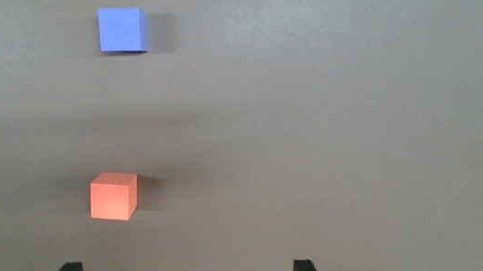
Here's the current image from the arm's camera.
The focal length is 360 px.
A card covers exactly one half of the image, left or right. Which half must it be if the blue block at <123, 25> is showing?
Right.
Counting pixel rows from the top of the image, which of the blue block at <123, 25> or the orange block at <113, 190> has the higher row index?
The orange block.
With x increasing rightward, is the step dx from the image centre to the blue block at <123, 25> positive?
No.
